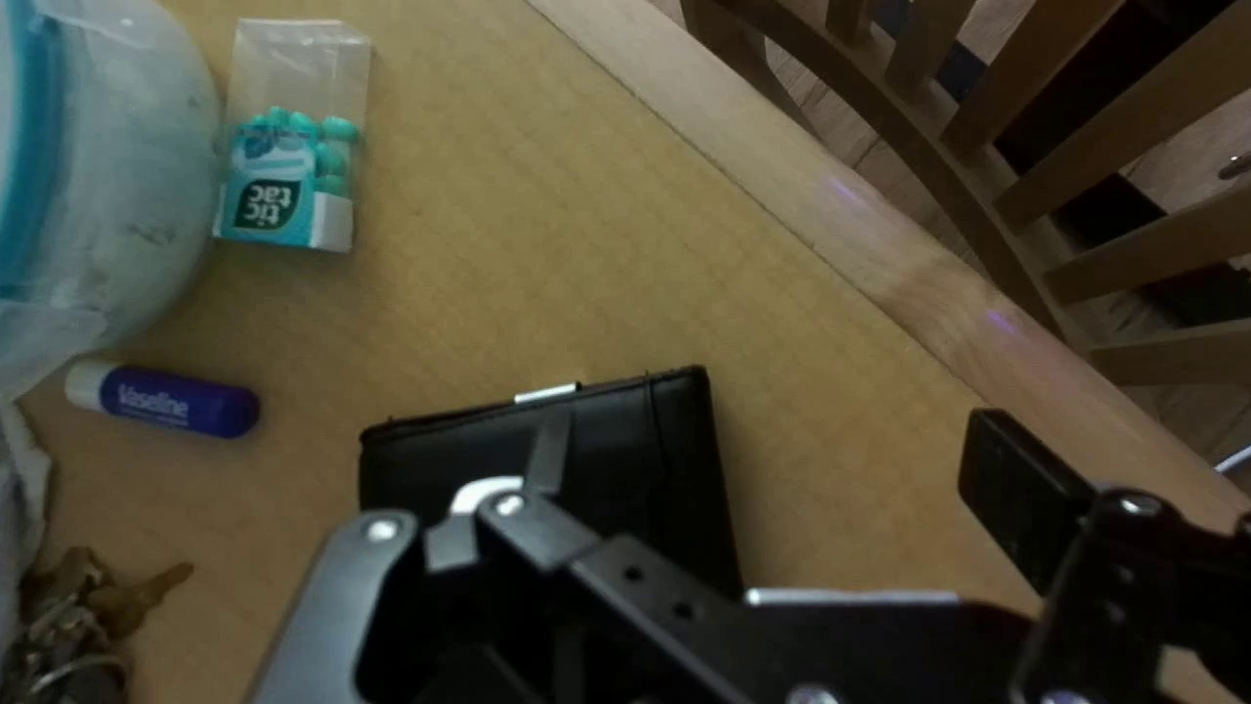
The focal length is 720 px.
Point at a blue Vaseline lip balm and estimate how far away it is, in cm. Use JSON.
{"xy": [166, 401], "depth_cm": 24.1}
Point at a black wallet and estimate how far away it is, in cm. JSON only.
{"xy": [612, 450], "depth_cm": 19.6}
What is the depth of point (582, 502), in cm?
19.5
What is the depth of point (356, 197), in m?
0.24
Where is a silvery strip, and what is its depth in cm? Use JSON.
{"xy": [548, 392], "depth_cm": 21.6}
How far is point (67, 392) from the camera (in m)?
0.25
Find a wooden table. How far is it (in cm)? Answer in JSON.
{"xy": [470, 244], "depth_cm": 23.0}
